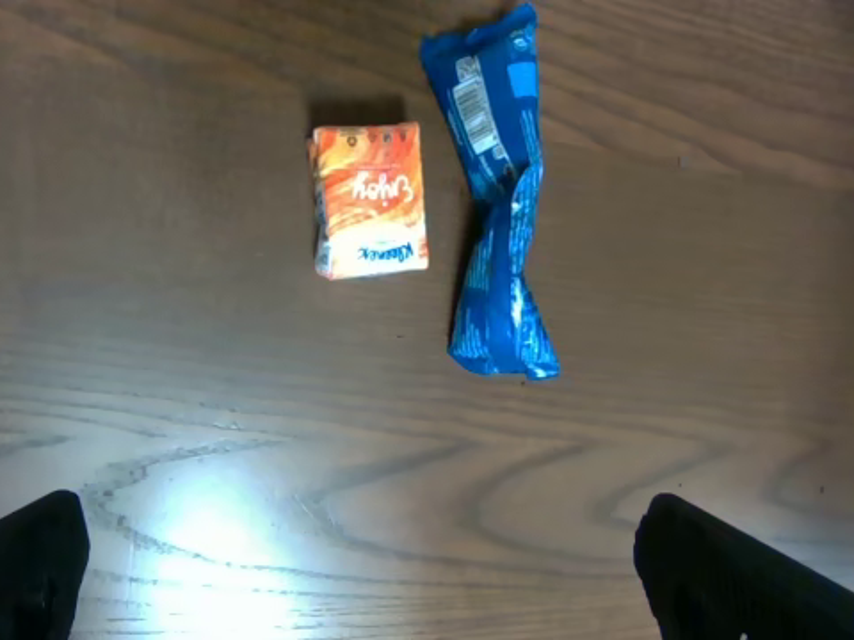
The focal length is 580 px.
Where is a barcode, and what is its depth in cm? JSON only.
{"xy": [470, 98], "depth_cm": 29.2}
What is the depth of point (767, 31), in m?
0.363
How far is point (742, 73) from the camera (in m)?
0.362
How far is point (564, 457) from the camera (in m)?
0.360
